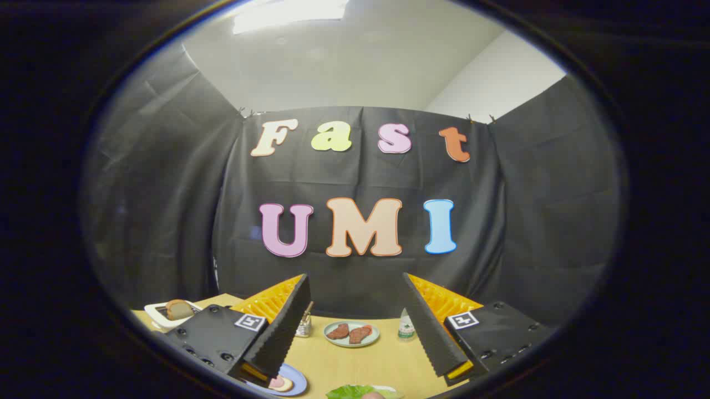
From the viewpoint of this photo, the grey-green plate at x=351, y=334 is 49.9cm away.
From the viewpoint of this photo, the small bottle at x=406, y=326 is 43.9cm away.
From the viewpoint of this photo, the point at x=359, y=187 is 89.6cm away.
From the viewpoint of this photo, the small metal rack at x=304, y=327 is 47.3cm away.
